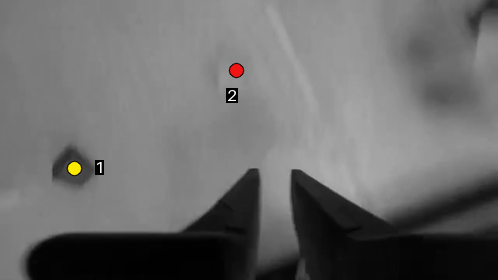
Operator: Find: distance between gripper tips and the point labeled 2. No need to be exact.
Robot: 164 mm
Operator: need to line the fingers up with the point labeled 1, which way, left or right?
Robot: Left
